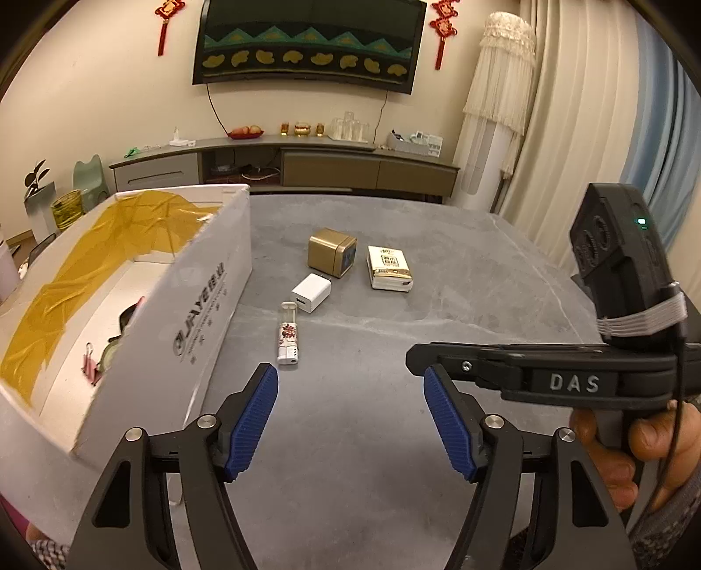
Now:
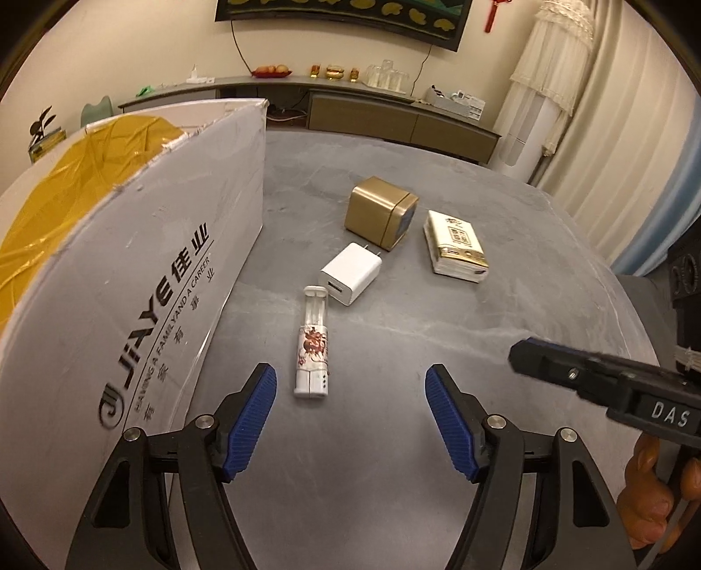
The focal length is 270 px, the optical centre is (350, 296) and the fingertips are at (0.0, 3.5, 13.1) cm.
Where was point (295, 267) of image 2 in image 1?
[276, 293]
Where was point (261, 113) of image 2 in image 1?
[246, 194]
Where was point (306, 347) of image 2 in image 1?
[283, 334]
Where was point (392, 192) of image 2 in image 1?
[336, 237]
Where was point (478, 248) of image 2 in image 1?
[405, 267]
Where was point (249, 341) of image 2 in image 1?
[249, 337]
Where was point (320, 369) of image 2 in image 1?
[293, 345]
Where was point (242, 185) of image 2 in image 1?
[239, 241]
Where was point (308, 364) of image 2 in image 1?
[285, 343]
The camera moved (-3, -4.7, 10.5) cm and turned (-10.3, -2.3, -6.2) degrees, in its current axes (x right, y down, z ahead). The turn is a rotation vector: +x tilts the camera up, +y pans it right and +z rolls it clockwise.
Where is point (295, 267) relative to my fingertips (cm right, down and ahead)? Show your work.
In image 1: (276, 293)
Lens distortion: small
With the camera's turn undone = (276, 293) rotated by (10.3, 2.3, 6.2) degrees = (290, 237)
Parallax in y = 237 - 267 = -30 px
Pixels from centre = 237 - 296 = -59 px
Depth = (focal length * move down - pixels from centre * move ahead) / parallax = (270 * (-4.7) - (-59) * 10.5) / (-30) = (-1269 - (-619.5)) / (-30) = -649.5 / (-30) = 21.6 cm
Right of the camera = (x - centre x) * depth / focal length = (295 - 350) * 21.6 / 270 = -4.4 cm
Down from the camera = (y - centre y) * depth / focal length = (267 - 296) * 21.6 / 270 = -2.3 cm
From the fingertips = (right, down, depth) - fingertips = (-4.4, -2.3, 21.6) - (0.0, 3.5, 13.1) = (-4.4, -5.8, 8.5) cm
Between the fingers? no
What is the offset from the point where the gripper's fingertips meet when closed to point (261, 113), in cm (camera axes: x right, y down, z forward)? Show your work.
In image 1: (246, 194)
Lens distortion: too large to triangulate
Depth by eye ~ 14.8 cm
Right of the camera ~ -6.1 cm
Down from the camera ~ -12.7 cm
From the fingertips = (right, down, depth) - fingertips = (-6.1, -12.7, 14.8) - (0.0, 3.5, 13.1) = (-6.1, -16.2, 1.7) cm
Between the fingers? no
